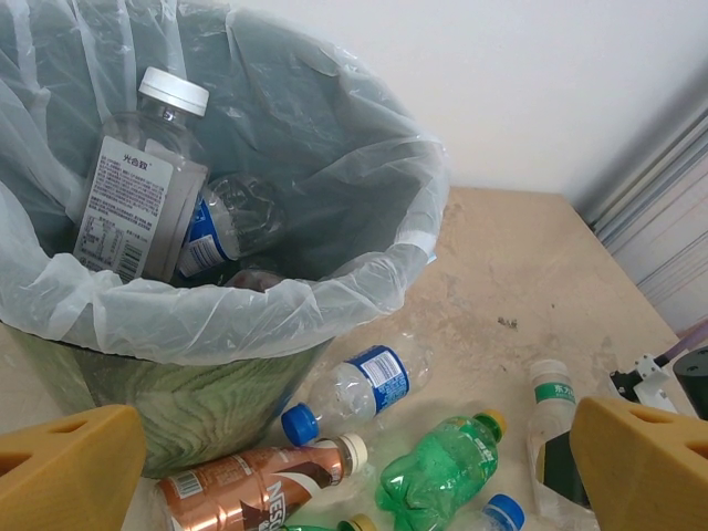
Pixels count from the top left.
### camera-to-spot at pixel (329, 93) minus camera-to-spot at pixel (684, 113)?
-17 inches.

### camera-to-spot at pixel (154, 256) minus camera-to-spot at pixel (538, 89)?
-14 inches.

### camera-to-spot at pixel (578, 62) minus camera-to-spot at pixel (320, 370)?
7 inches.

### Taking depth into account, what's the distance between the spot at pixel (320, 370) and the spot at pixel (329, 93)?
10 inches.

